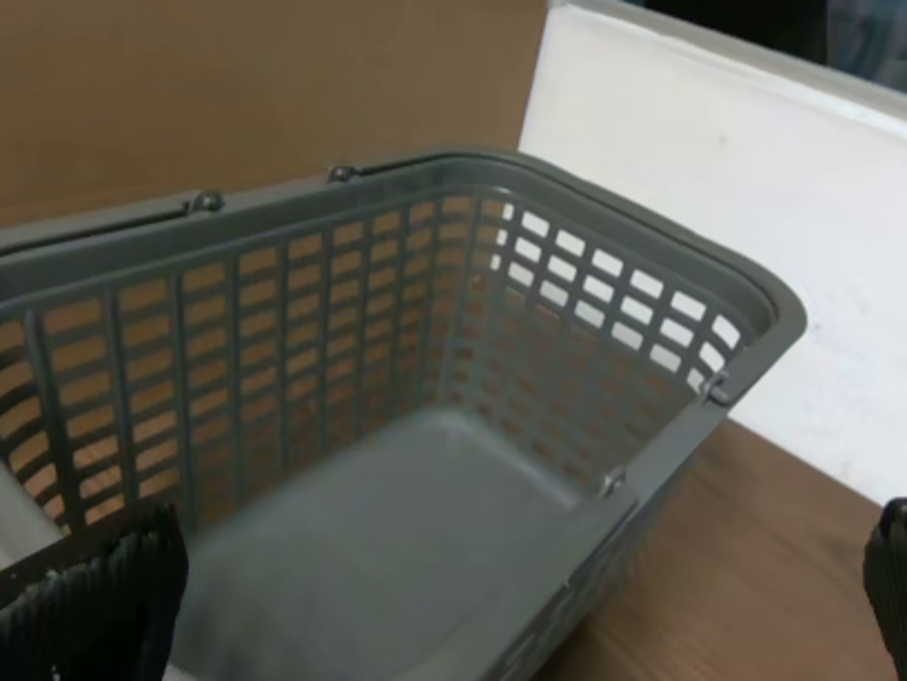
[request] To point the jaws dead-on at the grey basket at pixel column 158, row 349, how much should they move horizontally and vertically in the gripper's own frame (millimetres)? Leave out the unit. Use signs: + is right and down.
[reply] (-204, 138)
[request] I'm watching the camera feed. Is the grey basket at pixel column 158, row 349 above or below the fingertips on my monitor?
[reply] above
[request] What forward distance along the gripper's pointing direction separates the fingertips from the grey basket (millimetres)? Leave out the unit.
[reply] 273
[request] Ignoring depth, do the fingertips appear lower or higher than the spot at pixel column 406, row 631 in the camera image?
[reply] higher
